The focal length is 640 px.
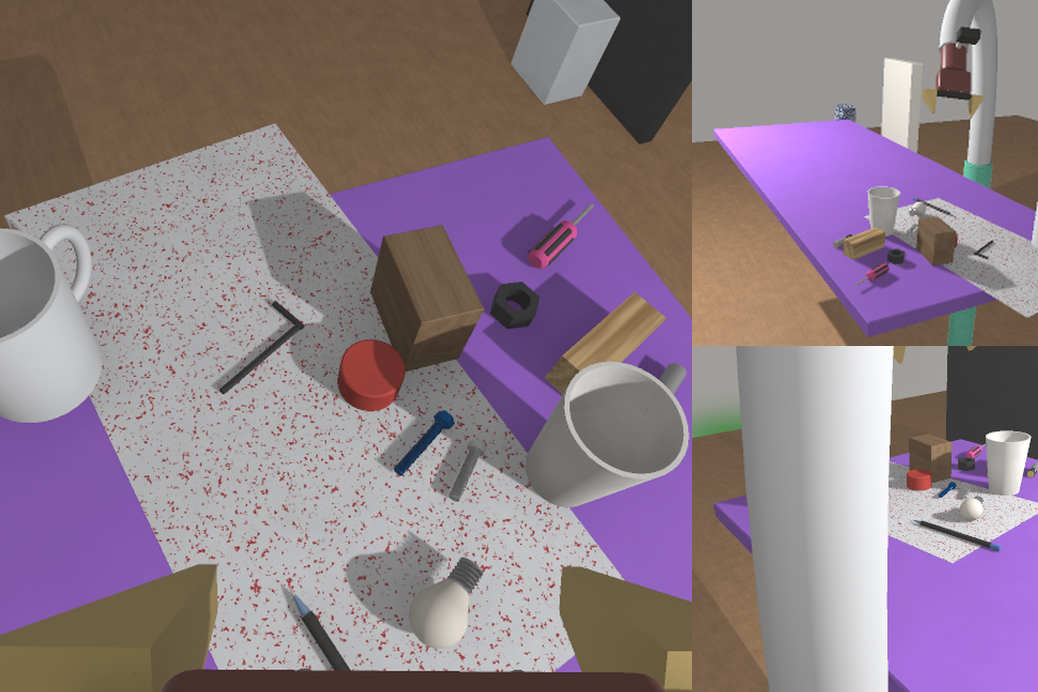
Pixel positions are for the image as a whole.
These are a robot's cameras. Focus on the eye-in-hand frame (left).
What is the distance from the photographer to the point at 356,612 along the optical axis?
390mm

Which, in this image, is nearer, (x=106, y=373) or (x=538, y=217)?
(x=106, y=373)

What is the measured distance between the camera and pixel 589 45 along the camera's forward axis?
1.876 m

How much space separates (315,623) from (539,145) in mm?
474

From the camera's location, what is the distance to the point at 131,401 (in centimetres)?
44.3

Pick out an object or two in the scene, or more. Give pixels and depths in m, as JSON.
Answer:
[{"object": "cup", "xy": [612, 430], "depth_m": 0.424}, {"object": "hex key", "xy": [268, 350], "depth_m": 0.468}, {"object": "cylinder", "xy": [371, 375], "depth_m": 0.442}, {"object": "bulb", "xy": [445, 607], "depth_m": 0.364}, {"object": "block", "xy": [424, 296], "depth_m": 0.425}, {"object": "bolt", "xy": [425, 440], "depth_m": 0.440}]

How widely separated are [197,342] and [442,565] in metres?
0.232

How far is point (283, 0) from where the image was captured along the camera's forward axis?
216.4 cm

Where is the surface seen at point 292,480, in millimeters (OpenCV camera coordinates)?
(-36, 90, 427)

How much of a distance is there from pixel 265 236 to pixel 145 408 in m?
0.173

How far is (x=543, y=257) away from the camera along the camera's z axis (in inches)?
20.56

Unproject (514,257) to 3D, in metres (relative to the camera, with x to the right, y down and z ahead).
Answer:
(0.144, -0.075, 0.542)

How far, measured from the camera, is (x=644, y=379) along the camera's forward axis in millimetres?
384

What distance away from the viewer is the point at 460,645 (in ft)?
1.268

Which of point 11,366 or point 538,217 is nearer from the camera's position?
point 11,366

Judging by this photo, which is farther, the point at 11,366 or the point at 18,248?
the point at 18,248

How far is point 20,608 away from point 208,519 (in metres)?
0.116

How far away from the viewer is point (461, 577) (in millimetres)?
383
